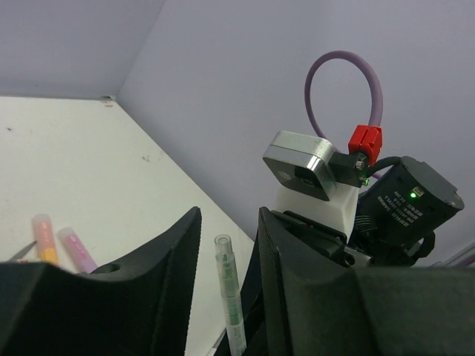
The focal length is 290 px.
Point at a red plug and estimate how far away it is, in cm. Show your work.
Pixel: (365, 143)
Opposite edges: (351, 137), (381, 148)
Span in pixels = sqrt((381 - 351)^2 + (148 - 137)^2) = 32 px
Actual span: about 2.0 cm
Depth = focal length * actual span / span in pixels = 290 * 2.0 / 32 = 18.1 cm
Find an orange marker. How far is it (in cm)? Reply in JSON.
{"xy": [44, 239], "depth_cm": 45.5}
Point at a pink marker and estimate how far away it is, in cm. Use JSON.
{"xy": [76, 251], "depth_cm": 47.2}
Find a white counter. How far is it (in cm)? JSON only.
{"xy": [81, 148], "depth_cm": 67.3}
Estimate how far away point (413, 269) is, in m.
0.035
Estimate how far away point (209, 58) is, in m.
0.828
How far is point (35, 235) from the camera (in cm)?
46.1
